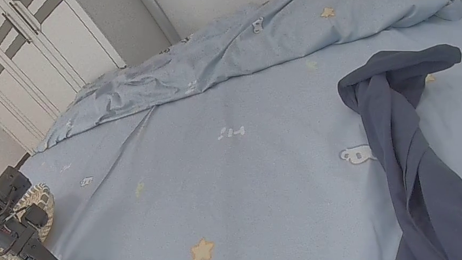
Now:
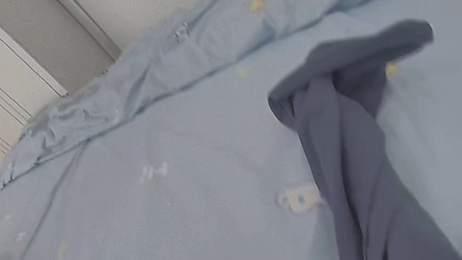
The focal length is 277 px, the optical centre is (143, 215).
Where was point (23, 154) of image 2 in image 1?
[84, 114]
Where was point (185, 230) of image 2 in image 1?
[265, 172]
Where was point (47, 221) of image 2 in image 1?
[120, 168]
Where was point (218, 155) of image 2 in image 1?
[291, 123]
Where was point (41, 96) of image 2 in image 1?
[98, 66]
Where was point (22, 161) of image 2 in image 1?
[82, 120]
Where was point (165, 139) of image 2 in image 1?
[241, 109]
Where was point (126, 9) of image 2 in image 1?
out of view
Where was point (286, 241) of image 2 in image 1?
[347, 180]
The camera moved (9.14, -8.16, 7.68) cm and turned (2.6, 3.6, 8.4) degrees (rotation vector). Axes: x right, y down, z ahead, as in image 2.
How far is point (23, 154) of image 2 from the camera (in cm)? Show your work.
Same point in image 1: (84, 114)
Lens distortion: too large to triangulate
Depth by eye ≈ 95.6 cm
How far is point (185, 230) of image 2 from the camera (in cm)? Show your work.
Same point in image 1: (265, 172)
Lens distortion: too large to triangulate
Depth by eye ≈ 30.1 cm
